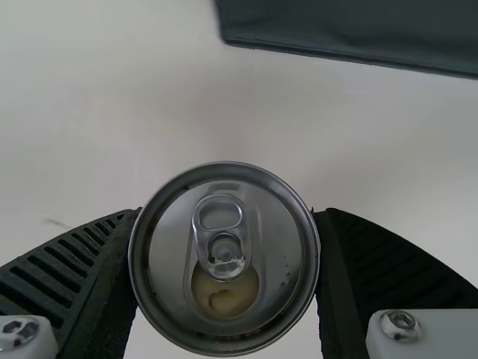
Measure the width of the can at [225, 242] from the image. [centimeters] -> 5.2
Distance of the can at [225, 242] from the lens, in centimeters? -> 9.6
